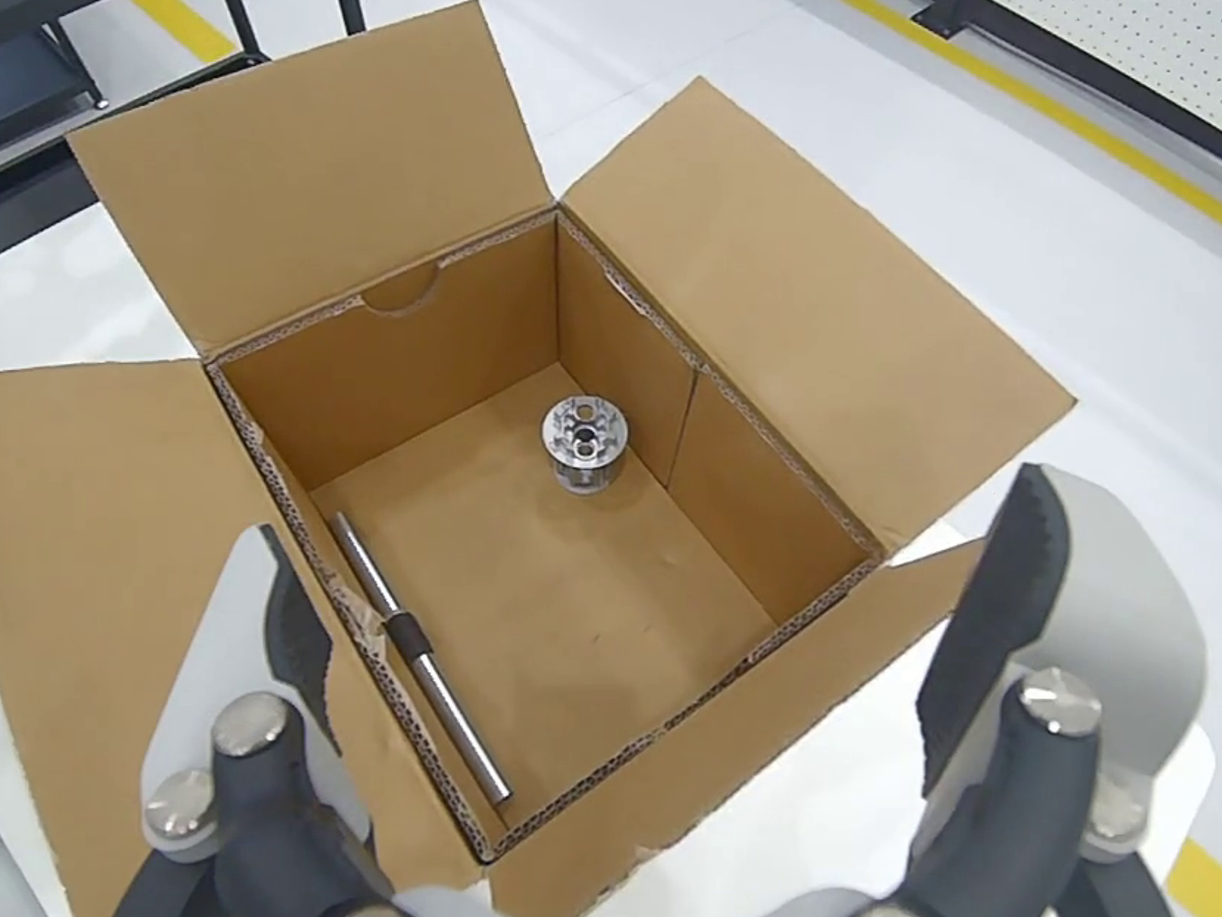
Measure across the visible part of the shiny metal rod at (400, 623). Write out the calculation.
Actual size ≈ 22.1 cm
Endpoints: (335, 514), (505, 800)
Size in the image = sqrt((505 - 335)^2 + (800 - 514)^2) = 333 px
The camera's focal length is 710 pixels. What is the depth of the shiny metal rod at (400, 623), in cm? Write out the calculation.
Distance = focal length * actual size / size in the image = 710 * 22.1 / 333 = 47.1 cm
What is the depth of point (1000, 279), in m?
1.581
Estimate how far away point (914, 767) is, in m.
0.457
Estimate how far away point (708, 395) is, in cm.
42.2
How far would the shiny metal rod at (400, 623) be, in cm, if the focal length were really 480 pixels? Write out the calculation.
Distance = focal length * actual size / size in the image = 480 * 22.1 / 333 = 31.9 cm
